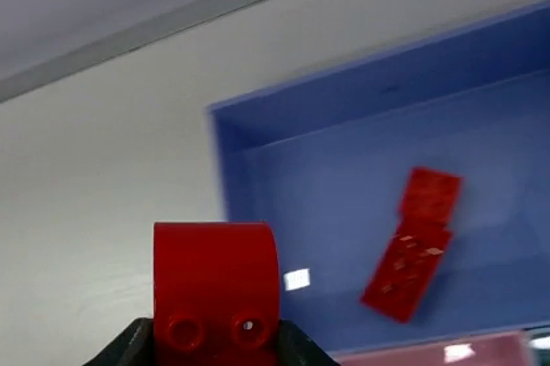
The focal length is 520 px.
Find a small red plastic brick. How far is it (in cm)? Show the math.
Pixel: (432, 192)
Endpoints: (406, 190), (456, 203)
Apparent size = √((456 − 406)² + (203 − 190)²) = 52 px
True size ≈ 3.0 cm
Depth = focal length × true size / apparent size = 520 × 3.0 / 52 = 30.0 cm
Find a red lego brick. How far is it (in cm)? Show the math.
Pixel: (215, 270)
Endpoints: (154, 331), (276, 331)
Apparent size = 276 − 154 = 122 px
True size ≈ 3.1 cm
Depth = focal length × true size / apparent size = 520 × 3.1 / 122 = 13.2 cm
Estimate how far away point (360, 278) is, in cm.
35.0
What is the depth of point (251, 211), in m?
0.37
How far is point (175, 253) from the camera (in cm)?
13.1
